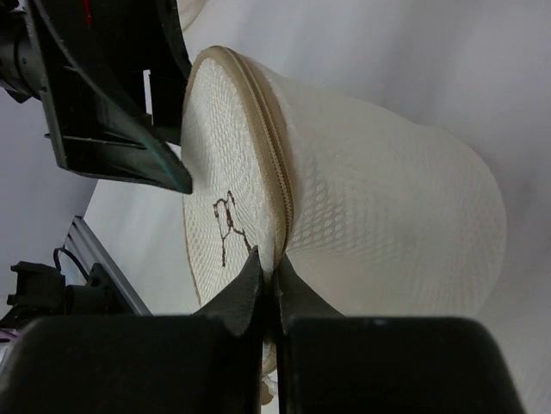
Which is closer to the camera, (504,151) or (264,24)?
(504,151)

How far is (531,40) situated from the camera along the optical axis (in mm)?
233

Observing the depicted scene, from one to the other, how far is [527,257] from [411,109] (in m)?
0.142

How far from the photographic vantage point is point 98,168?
0.201 metres

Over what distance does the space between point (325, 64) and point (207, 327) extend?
0.368 m

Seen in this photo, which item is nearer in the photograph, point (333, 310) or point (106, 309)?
point (333, 310)

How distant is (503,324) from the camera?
0.678 ft

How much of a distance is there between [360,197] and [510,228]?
15.1 centimetres

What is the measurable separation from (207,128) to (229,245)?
0.058 metres

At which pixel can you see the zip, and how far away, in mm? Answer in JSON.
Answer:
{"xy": [277, 172], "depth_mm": 107}

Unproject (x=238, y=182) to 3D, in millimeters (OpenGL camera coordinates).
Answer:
(-14, 10, -139)

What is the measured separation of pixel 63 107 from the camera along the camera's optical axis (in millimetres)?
180

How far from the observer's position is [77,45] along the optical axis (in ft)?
0.536

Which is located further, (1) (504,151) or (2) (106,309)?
(2) (106,309)

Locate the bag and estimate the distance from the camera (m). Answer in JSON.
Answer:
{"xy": [387, 197], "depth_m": 0.134}

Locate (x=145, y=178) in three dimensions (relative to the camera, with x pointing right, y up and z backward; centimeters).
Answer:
(-7.3, 1.6, -19.0)

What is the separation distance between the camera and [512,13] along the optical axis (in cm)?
24.5

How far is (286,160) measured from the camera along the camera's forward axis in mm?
108

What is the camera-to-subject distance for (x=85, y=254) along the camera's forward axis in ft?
2.176
